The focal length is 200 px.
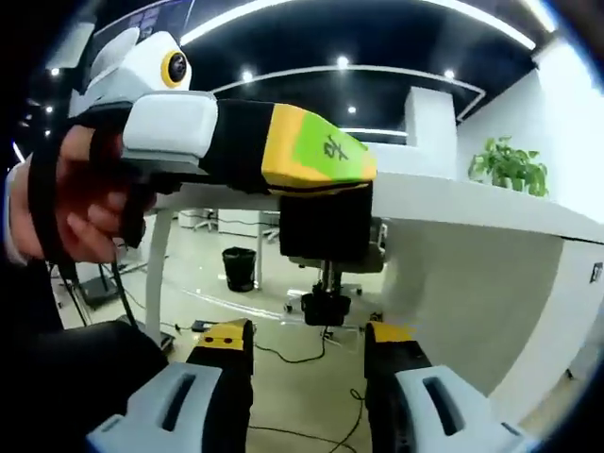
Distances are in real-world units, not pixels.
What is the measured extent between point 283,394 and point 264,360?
0.209 m

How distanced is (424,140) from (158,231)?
319.2 centimetres

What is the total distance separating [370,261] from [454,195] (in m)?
0.971

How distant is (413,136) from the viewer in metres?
2.559

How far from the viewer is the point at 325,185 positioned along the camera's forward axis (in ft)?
0.236

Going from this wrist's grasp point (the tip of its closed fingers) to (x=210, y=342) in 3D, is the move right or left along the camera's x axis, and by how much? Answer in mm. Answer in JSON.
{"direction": "left", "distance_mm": 57}

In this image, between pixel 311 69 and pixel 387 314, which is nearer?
pixel 387 314

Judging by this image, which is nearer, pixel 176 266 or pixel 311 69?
pixel 176 266

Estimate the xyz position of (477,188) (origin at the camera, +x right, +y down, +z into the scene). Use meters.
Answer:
(0.091, -0.022, 0.080)

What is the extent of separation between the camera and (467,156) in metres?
2.848

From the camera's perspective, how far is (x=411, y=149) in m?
0.818

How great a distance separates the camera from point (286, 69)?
2465 mm

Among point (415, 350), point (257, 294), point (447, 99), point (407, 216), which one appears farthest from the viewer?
point (447, 99)

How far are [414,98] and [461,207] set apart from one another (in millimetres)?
3390

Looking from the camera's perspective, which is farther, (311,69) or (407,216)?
(311,69)

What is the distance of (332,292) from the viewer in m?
0.132

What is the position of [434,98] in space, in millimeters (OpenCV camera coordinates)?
(1960, -2065, 2235)

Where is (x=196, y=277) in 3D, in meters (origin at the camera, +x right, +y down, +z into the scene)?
(-1.009, 0.442, 1.498)

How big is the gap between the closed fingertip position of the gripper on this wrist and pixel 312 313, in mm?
11

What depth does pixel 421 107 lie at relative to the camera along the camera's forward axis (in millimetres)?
2338

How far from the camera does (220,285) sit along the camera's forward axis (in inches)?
56.10

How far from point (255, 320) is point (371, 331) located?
1121 mm

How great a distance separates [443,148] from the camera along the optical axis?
236.6 cm

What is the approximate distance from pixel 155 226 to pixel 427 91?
367.2cm

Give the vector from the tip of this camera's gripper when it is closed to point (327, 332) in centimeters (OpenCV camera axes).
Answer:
(7.3, 50.2, 82.3)

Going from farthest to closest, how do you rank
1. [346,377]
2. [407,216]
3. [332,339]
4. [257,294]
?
1. [257,294]
2. [332,339]
3. [346,377]
4. [407,216]

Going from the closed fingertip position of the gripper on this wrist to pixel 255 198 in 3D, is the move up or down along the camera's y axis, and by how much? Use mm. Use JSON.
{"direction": "up", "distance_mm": 72}
